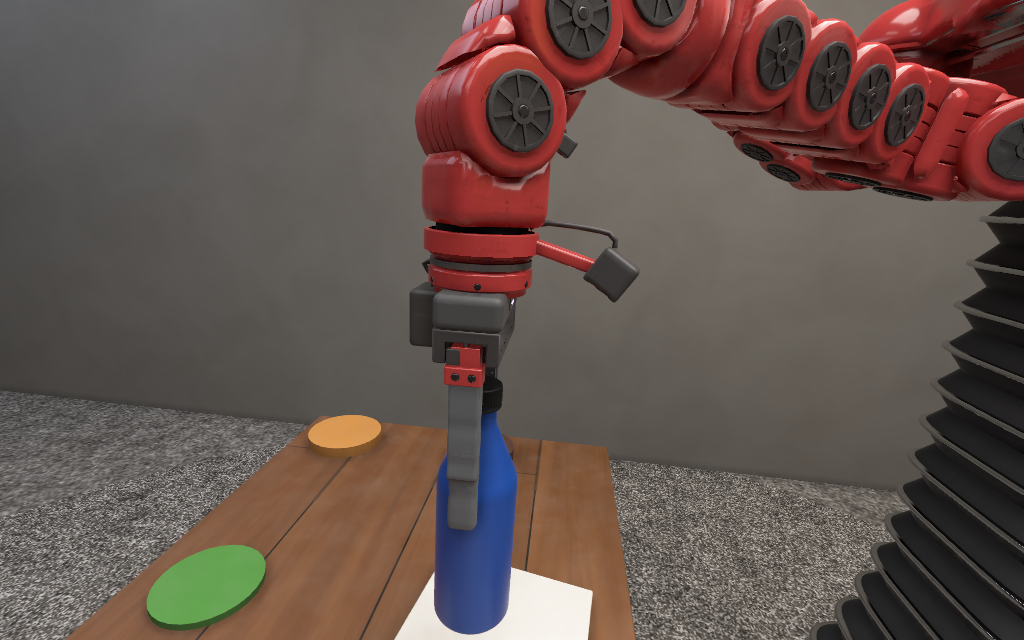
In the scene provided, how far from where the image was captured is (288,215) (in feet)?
7.091

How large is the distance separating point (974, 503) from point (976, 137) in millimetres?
554

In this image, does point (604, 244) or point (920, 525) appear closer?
point (920, 525)

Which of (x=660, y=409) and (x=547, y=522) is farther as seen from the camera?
(x=660, y=409)

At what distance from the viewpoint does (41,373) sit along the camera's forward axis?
2539 millimetres

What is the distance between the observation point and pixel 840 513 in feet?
6.454

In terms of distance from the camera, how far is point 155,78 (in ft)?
6.817

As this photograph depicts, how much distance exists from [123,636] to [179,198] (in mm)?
2303

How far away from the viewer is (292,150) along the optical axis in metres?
2.086

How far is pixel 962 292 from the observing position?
1.911 m

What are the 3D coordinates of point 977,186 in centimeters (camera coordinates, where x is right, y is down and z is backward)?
(41.8, -12.0, -42.8)

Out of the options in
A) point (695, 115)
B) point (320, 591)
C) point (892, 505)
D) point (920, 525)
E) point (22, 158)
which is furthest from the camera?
point (22, 158)

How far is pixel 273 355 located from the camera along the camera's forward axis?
2.348 m

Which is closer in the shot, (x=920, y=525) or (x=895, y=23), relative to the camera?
(x=895, y=23)

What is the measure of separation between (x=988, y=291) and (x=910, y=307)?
5.055ft

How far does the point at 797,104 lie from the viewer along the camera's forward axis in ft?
1.118

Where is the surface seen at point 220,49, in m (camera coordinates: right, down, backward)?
(-1.231, -1.142, -2.015)

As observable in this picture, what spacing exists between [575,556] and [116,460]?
2.328 m

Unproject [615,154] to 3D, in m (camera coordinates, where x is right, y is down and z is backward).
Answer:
(0.420, -0.671, -1.935)

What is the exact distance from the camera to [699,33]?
284 mm

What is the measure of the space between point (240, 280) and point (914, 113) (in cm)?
247.8

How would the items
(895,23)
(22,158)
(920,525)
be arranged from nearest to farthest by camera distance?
1. (895,23)
2. (920,525)
3. (22,158)

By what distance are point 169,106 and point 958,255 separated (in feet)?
10.974
